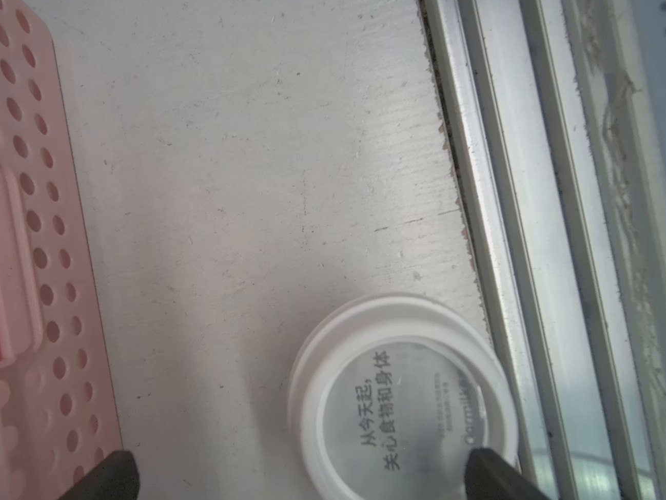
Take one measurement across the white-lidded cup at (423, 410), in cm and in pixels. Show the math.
Real size ~ 6.3 cm
Opposite edges: (303, 460), (504, 377)
Apparent size = sqrt((504 - 303)**2 + (460 - 377)**2) = 217 px
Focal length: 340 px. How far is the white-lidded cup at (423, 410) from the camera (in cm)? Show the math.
Distance = focal length * real size / apparent size = 340 * 6.3 / 217 = 9.9 cm
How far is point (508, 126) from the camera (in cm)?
17.1
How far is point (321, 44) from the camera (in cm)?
17.5
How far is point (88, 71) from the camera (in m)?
0.182
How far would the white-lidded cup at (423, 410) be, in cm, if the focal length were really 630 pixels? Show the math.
Distance = focal length * real size / apparent size = 630 * 6.3 / 217 = 18.3 cm
